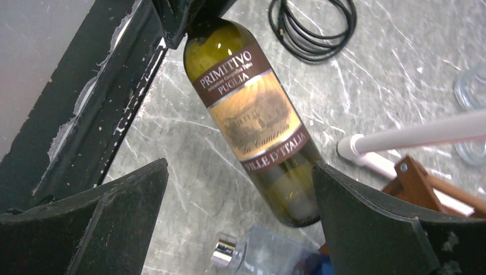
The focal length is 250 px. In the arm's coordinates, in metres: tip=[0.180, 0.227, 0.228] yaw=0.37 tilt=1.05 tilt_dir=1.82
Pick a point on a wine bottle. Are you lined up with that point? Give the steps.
Wine bottle: at (236, 85)
Spot straight below the gripper: (212, 174)
Error right in the image ≈ 0.007 m
Error up in the image ≈ 0.069 m
Image right, in the arm's axes = (cos(yaw), sin(yaw)) = (cos(0.37), sin(0.37)) = (0.932, 0.362)
Image up, in the arm's axes = (-sin(yaw), cos(yaw)) = (-0.362, 0.932)
Move = error right × image right + error up × image up = 0.007 × (0.932, 0.362) + 0.069 × (-0.362, 0.932) = (-0.018, 0.067) m
Target = tip + move = (0.180, 0.227) + (-0.018, 0.067) = (0.162, 0.294) m
Length of the move = √((-0.018)² + 0.067²) = 0.069 m
Lined up (within 0.02 m)? 0.069 ≥ 0.02, so no
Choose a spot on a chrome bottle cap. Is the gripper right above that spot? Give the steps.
Chrome bottle cap: at (223, 252)
Spot straight below the gripper: (212, 174)
Error right in the image ≈ 0.009 m
Error up in the image ≈ -0.087 m
Image right, in the arm's axes = (cos(yaw), sin(yaw)) = (cos(0.37), sin(0.37)) = (0.932, 0.362)
Image up, in the arm's axes = (-sin(yaw), cos(yaw)) = (-0.362, 0.932)
Move = error right × image right + error up × image up = 0.009 × (0.932, 0.362) + (-0.087) × (-0.362, 0.932) = (0.040, -0.078) m
Target = tip + move = (0.180, 0.227) + (0.040, -0.078) = (0.220, 0.149) m
Length of the move = √(0.040² + (-0.078)²) = 0.088 m
Lined up (within 0.02 m)? 0.088 ≥ 0.02, so no
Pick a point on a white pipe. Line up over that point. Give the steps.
White pipe: at (461, 128)
Spot straight below the gripper: (212, 174)
Error right in the image ≈ 0.203 m
Error up in the image ≈ 0.037 m
Image right, in the arm's axes = (cos(yaw), sin(yaw)) = (cos(0.37), sin(0.37)) = (0.932, 0.362)
Image up, in the arm's axes = (-sin(yaw), cos(yaw)) = (-0.362, 0.932)
Move = error right × image right + error up × image up = 0.203 × (0.932, 0.362) + 0.037 × (-0.362, 0.932) = (0.176, 0.108) m
Target = tip + move = (0.180, 0.227) + (0.176, 0.108) = (0.356, 0.335) m
Length of the move = √(0.176² + 0.108²) = 0.206 m
Lined up to begin with (within 0.02 m)? 0.206 ≥ 0.02, so no
